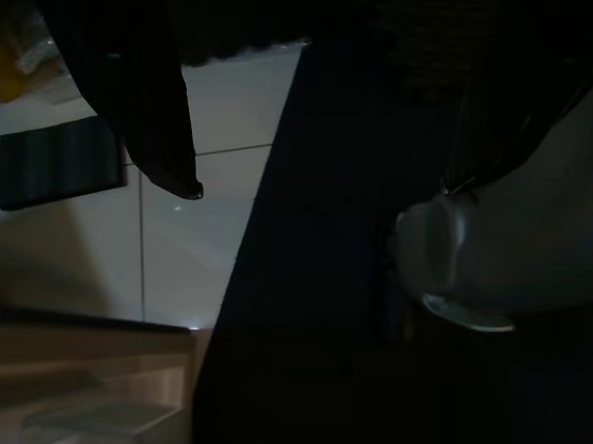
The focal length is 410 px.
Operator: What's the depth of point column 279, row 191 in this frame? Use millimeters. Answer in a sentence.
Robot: Looking through the camera, point column 279, row 191 is about 654 millimeters away.
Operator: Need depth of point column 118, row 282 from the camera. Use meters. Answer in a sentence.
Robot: Looking through the camera, point column 118, row 282 is about 0.691 meters away.
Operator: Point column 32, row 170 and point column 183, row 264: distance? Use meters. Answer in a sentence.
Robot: The segment joining point column 32, row 170 and point column 183, row 264 has a length of 0.357 meters.
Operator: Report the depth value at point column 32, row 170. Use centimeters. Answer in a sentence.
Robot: From the viewpoint of this photo, point column 32, row 170 is 75.7 centimeters away.
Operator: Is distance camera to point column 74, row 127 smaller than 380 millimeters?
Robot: No
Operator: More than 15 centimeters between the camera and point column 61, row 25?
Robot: No
